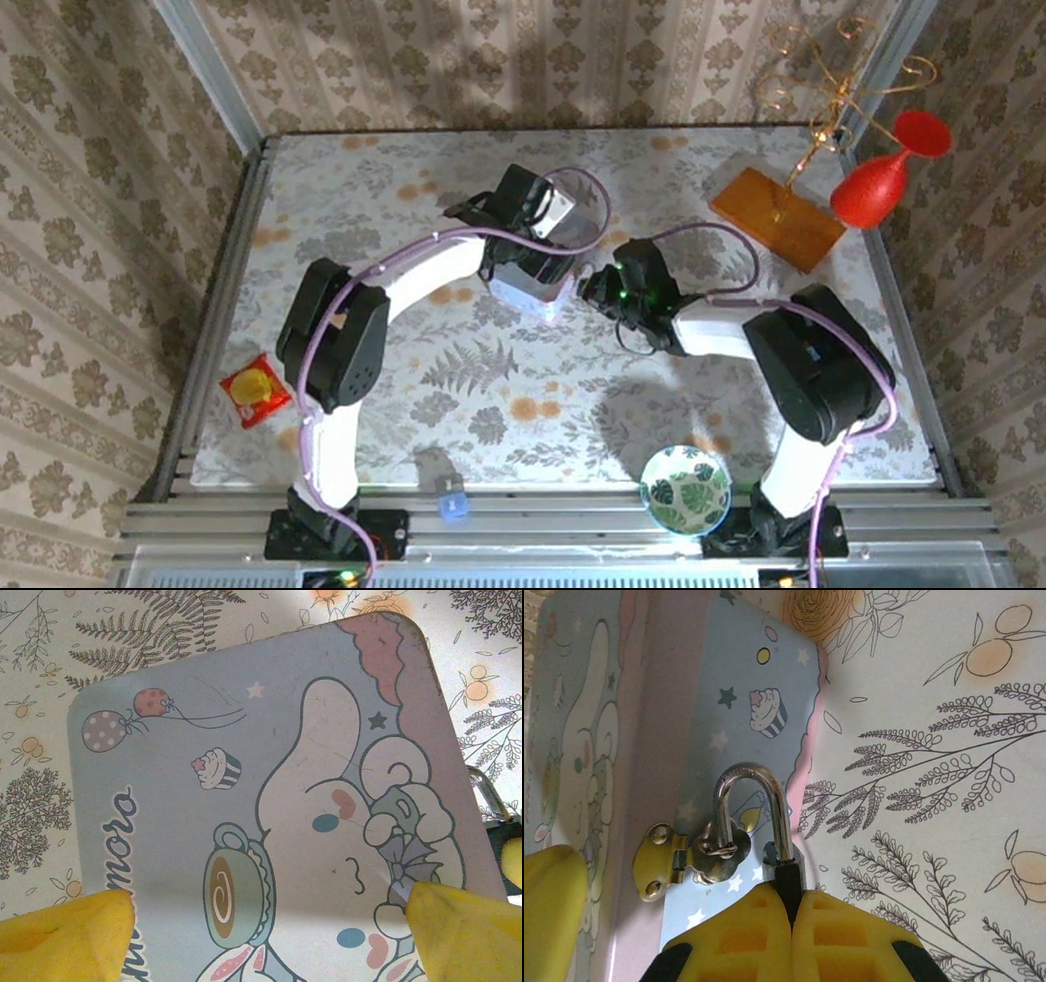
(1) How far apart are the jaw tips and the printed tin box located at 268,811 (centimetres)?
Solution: 2.7cm
